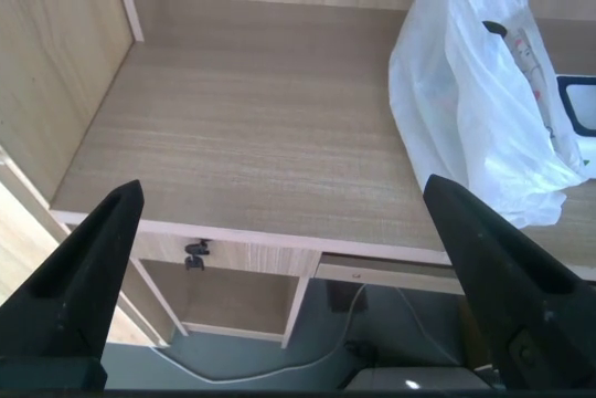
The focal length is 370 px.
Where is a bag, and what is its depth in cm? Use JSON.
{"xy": [479, 100], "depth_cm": 32.5}
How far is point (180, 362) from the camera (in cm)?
97.7
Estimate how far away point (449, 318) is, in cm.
102.8
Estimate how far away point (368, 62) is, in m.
0.55
